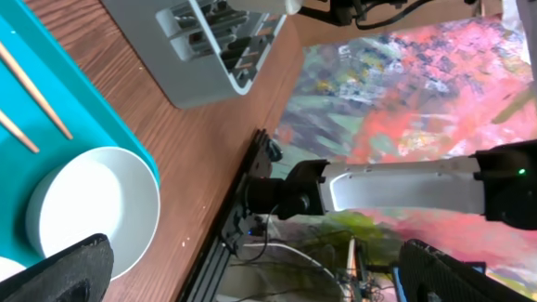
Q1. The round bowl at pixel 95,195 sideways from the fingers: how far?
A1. 16.3 cm to the left

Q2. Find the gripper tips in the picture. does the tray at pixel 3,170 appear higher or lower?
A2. higher

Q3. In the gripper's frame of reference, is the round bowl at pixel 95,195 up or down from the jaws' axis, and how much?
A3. 10.8 cm down

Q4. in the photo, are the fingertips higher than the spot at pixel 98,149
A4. no

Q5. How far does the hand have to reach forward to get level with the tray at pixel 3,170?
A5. 13.5 cm

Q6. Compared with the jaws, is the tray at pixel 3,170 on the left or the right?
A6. left

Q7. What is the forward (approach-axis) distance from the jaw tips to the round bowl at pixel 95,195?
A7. 17.9 cm

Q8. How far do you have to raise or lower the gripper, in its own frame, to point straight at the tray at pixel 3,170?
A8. 5.3 cm down

